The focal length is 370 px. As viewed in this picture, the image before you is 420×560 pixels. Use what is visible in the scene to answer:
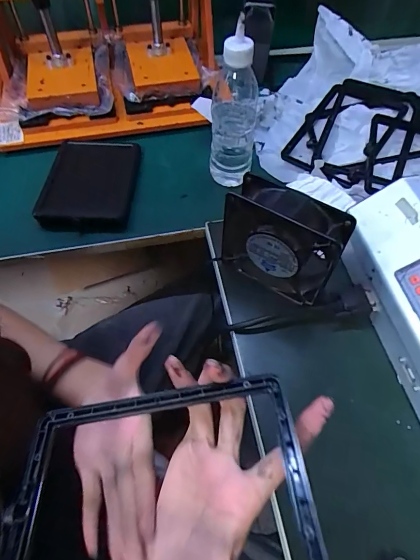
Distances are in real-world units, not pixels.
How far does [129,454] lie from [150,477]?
2.6cm

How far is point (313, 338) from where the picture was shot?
400mm

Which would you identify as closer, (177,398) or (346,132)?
(177,398)

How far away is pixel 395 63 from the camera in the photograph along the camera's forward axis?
0.566 m

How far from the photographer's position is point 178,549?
0.776 ft

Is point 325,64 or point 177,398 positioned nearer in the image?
point 177,398

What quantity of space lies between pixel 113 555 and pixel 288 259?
0.283m

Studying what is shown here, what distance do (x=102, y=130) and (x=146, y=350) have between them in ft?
1.346

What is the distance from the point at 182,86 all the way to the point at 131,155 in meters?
0.149

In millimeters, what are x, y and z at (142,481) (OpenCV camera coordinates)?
(-49, 147, 273)

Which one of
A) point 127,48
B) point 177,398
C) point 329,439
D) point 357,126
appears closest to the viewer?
point 177,398

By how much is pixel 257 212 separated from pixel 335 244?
0.079 metres

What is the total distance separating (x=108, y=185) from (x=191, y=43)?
353mm

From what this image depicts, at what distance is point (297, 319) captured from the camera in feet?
1.347

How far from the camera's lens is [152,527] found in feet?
0.835

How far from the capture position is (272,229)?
36.4 cm

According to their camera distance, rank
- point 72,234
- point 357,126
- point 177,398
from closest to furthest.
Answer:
point 177,398, point 72,234, point 357,126

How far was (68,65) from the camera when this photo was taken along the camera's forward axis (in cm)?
59.6

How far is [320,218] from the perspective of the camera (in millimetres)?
353

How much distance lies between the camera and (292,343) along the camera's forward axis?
398mm

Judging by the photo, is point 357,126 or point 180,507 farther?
point 357,126

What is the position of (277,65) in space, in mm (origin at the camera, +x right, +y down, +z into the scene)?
(136, -429, 742)

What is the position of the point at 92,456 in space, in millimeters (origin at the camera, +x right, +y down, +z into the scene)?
(-95, 142, 302)
